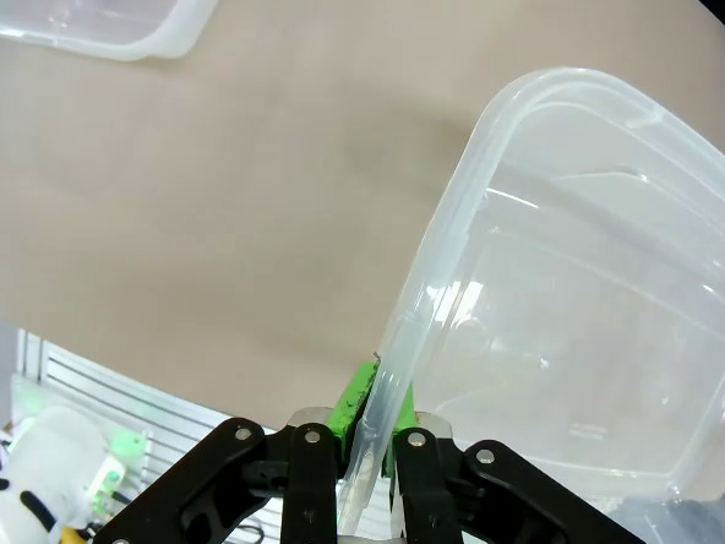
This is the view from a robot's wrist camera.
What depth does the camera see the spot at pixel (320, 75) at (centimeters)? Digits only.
33.3
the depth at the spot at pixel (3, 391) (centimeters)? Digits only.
125.8
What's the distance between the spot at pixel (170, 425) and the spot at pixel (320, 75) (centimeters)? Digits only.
48.5
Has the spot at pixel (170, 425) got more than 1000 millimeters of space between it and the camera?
no
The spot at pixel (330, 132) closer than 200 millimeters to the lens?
no
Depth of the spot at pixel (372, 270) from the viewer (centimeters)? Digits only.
37.3
